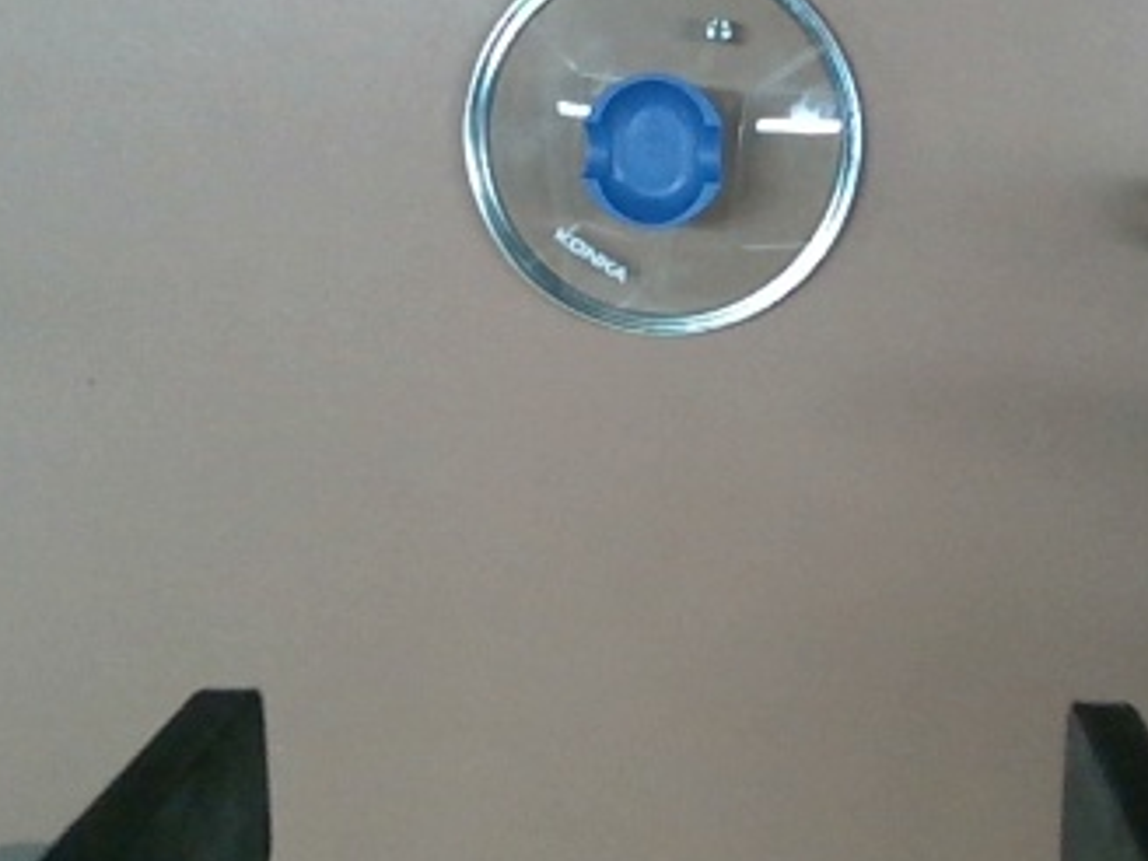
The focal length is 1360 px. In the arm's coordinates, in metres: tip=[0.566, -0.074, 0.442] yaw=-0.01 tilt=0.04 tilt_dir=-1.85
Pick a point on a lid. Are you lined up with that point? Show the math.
Lid: at (663, 138)
Where the gripper would land: (741, 279)
Offset right in the picture ≈ -0.029 m
Offset up in the picture ≈ 0.065 m
Picture right, in the arm's axes = (cos(yaw), sin(yaw)) = (cos(-0.01), sin(-0.01)) = (1.000, -0.010)
Picture up, in the arm's axes = (-sin(yaw), cos(yaw)) = (0.010, 1.000)
Move = offset right * picture right + offset up * picture up = -0.029 * (1.000, -0.010) + 0.065 * (0.010, 1.000) = (-0.028, 0.065) m
Goal = tip + move = (0.566, -0.074) + (-0.028, 0.065) = (0.538, -0.009) m
Length of the move = sqrt((-0.028)^2 + 0.065^2) = 0.071 m
Lined up (within 0.02 m)? 0.071 >= 0.02, so no
